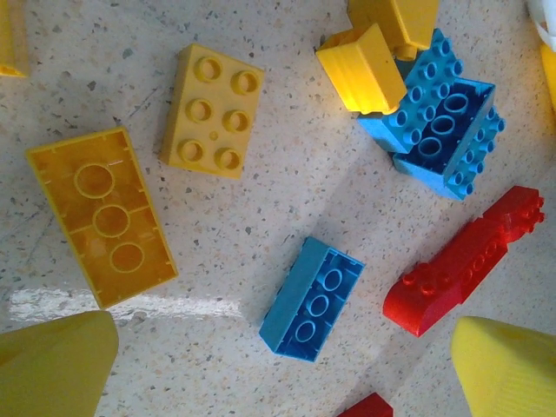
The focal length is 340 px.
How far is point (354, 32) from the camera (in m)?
0.156
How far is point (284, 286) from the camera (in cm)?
19.1
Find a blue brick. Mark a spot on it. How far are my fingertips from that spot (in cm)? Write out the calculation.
Where the fingertips would meet: pixel (282, 332), depth ≈ 9.3 cm
Blue brick: pixel (311, 298), depth ≈ 18.4 cm
Forward = object depth − fingertip depth = 18.4 − 9.3 = 9.1 cm
Right of the fingertips ≈ 1.7 cm
Down from the fingertips ≈ 1.5 cm
Distance = √(forward² + right² + down²) = √(9.1² + 1.7² + 1.5²) = 9.4 cm
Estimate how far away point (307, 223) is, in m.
0.196
